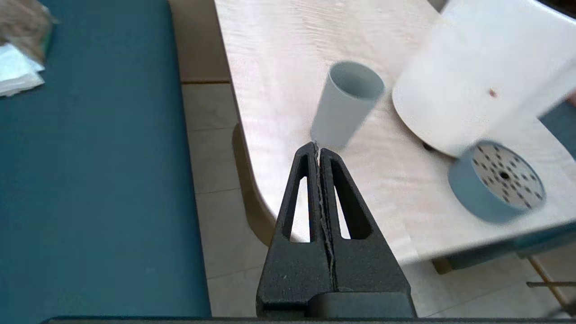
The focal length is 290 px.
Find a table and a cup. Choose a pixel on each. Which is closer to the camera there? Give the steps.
Table: at (279, 58), depth ≈ 55.4 cm
Cup: at (344, 105), depth ≈ 36.3 cm
Compare the depths: 36.3 < 55.4
Closer: cup
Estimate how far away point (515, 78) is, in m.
0.36
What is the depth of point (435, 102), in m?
0.44
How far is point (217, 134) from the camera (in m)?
1.43
